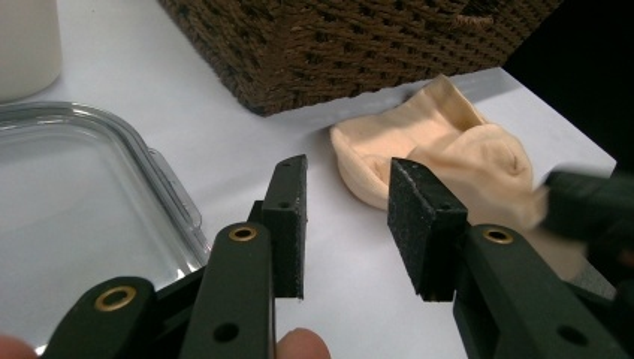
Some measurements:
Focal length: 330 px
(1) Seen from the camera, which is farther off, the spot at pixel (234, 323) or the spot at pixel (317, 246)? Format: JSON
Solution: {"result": "spot at pixel (317, 246)"}
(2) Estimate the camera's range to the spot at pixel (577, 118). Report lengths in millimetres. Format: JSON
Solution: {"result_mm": 412}
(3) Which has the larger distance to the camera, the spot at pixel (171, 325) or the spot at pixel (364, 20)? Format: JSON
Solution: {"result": "spot at pixel (364, 20)"}
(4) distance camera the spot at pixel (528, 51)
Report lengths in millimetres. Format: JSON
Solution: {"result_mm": 418}
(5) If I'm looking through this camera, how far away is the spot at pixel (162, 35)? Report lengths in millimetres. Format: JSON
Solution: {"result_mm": 195}
